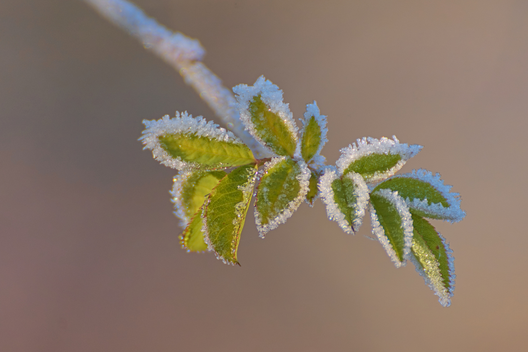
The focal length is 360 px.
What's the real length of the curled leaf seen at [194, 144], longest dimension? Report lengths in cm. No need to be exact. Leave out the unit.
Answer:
2
